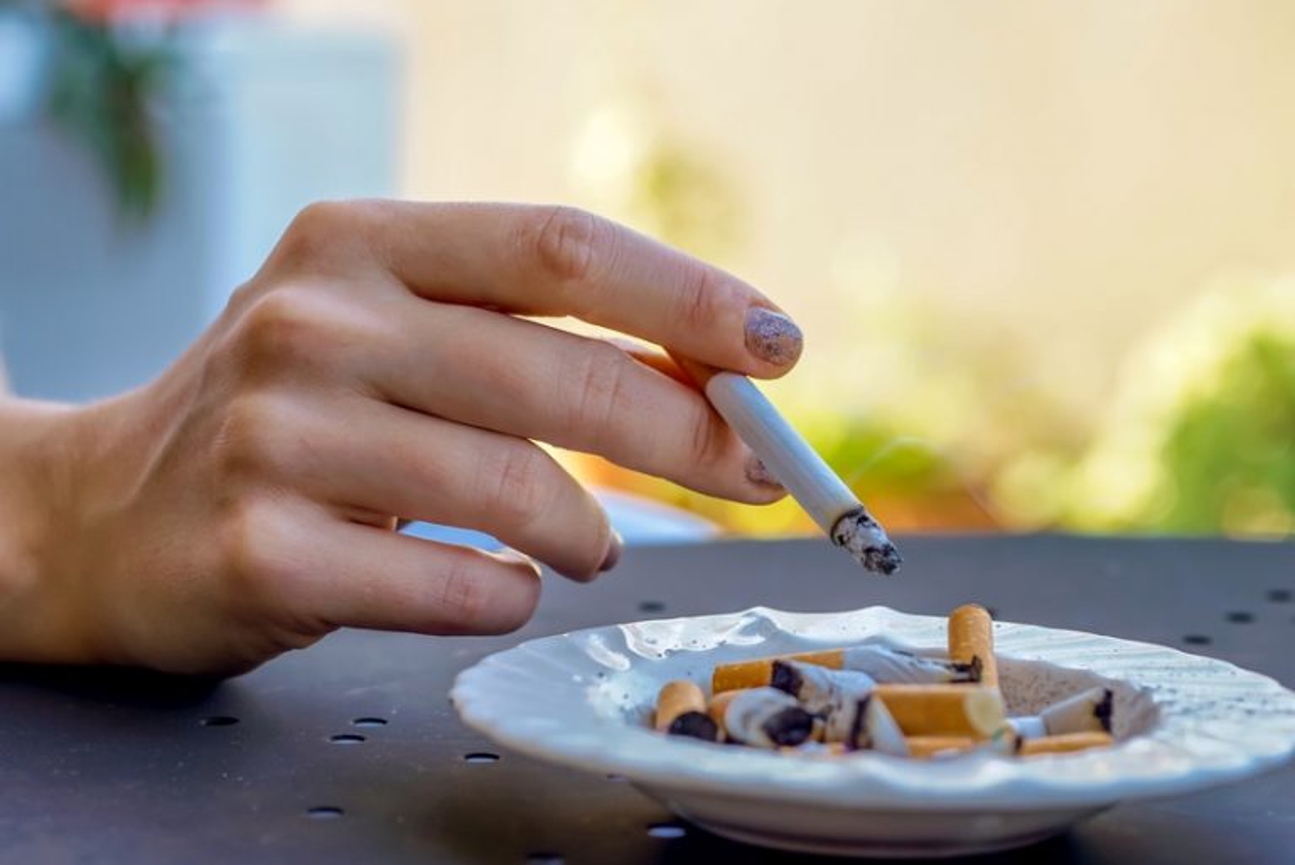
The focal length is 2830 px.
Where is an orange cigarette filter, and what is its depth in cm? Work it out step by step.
Location: (945, 709)
Endpoints: (874, 695), (1005, 715)
Size in pixels = sqrt((1005 - 874)^2 + (715 - 695)^2) = 133 px
Actual size ≈ 2.2 cm
Distance = focal length * actual size / size in pixels = 2830 * 2.2 / 133 = 46.8 cm
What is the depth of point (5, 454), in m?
0.64
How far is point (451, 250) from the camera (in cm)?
54.8
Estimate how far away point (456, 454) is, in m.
0.55
